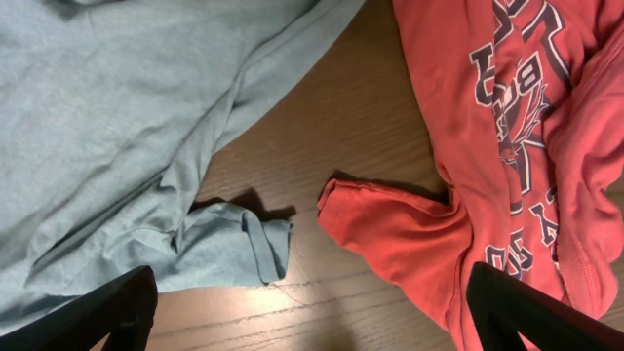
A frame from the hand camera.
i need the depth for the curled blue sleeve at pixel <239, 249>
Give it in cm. 28.0
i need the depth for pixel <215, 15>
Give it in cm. 24.5
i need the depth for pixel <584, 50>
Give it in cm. 28.0
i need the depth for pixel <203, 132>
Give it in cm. 26.0
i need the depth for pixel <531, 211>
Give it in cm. 29.2
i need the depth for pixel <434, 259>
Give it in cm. 26.9
